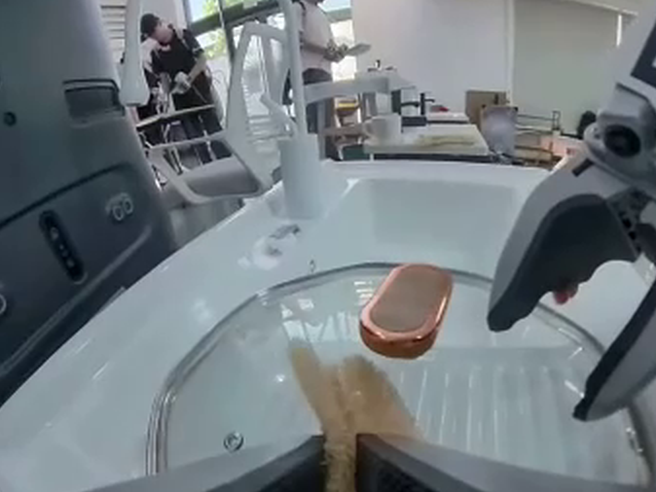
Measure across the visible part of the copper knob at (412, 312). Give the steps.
Actual span ≈ 3.6 cm
Opposite edges: (370, 298), (442, 322)
Apparent span = √((442 - 370)² + (322 - 298)²) = 76 px
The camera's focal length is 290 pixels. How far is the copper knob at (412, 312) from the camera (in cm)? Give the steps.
Distance from the camera = focal length × actual span / apparent span = 290 × 3.6 / 76 = 13.7 cm
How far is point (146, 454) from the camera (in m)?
0.132
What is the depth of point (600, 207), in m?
0.119
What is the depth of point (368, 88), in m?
1.644
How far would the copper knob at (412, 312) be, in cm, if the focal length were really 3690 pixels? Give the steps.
Distance from the camera = focal length × actual span / apparent span = 3690 × 3.6 / 76 = 174.8 cm
